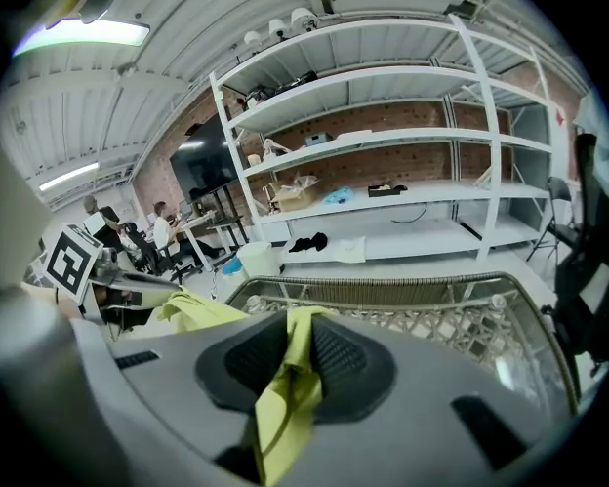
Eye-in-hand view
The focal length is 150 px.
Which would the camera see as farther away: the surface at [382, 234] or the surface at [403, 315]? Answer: The surface at [382, 234].
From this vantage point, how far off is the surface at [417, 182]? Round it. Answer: 4 feet.
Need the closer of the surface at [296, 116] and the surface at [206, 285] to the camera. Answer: The surface at [296, 116].
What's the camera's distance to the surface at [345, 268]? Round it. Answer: 4 feet.
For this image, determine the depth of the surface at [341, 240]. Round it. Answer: 4 feet.
